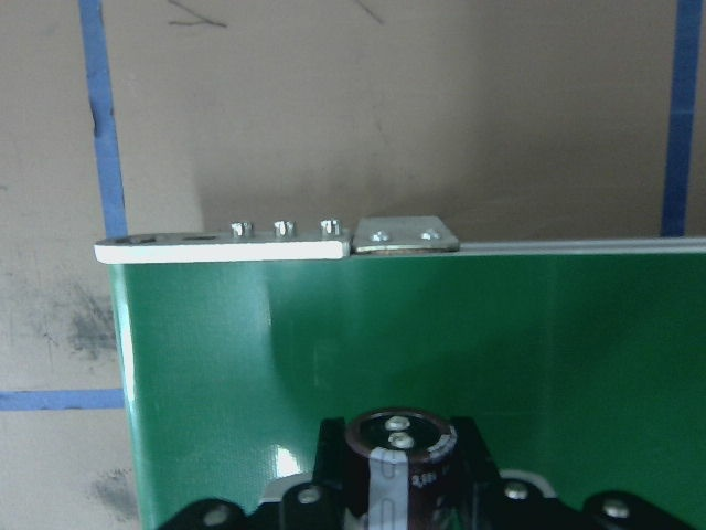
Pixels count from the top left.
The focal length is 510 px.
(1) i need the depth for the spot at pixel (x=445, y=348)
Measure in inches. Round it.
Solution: 6in
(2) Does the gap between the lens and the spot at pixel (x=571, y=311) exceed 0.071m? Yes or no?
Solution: Yes
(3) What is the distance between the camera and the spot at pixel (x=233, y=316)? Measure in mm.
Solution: 164mm
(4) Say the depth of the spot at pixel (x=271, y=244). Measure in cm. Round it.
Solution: 15cm
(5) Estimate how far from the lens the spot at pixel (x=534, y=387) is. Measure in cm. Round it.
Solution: 17cm
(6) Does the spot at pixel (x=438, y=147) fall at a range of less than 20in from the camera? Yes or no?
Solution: Yes
